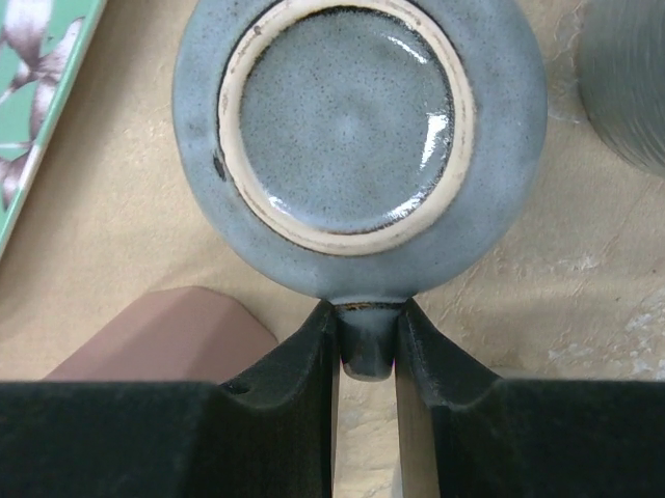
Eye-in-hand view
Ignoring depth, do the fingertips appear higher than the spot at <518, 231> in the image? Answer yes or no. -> No.
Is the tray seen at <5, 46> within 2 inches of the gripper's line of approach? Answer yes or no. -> No.
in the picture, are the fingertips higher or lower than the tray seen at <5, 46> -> Lower.
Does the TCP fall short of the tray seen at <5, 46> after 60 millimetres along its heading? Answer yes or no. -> Yes.
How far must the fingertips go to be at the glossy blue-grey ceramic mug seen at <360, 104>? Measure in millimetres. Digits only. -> 74
